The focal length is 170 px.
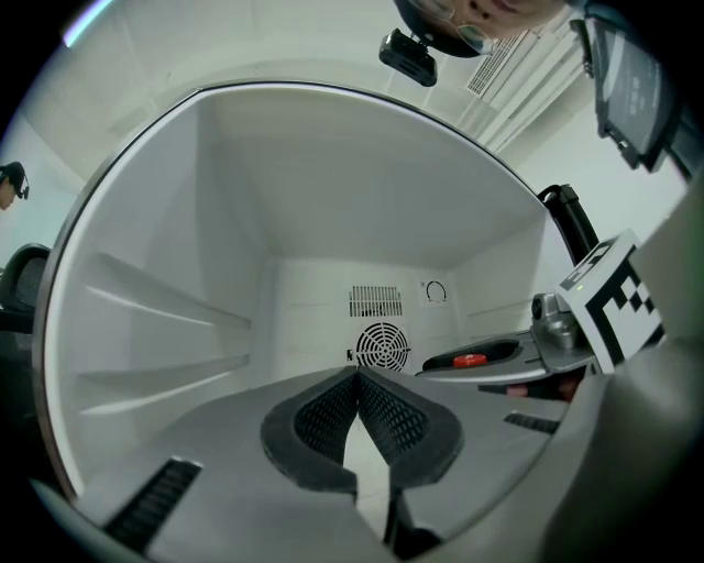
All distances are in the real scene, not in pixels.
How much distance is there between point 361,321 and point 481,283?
218mm

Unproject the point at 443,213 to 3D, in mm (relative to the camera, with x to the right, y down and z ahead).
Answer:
(101, -79, 166)

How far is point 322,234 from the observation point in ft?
0.633

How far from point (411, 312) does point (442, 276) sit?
0.107 m

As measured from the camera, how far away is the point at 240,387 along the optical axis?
0.463 feet

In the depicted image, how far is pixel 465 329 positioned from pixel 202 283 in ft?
1.214

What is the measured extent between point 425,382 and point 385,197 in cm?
15.1

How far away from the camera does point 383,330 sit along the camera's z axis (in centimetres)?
24.4

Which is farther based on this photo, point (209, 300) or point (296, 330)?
point (296, 330)

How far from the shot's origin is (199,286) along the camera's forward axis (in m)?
0.089

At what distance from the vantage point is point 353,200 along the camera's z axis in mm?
147

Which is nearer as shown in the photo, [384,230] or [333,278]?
[384,230]

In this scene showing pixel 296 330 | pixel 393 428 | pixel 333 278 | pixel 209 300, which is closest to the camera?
pixel 393 428

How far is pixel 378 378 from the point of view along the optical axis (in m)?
0.091

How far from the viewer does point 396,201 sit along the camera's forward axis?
0.151m

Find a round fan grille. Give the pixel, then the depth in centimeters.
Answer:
[381, 348], 23.5 centimeters

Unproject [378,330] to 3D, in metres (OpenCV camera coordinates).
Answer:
(0.037, 0.070, 0.242)

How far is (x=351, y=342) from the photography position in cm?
22.7
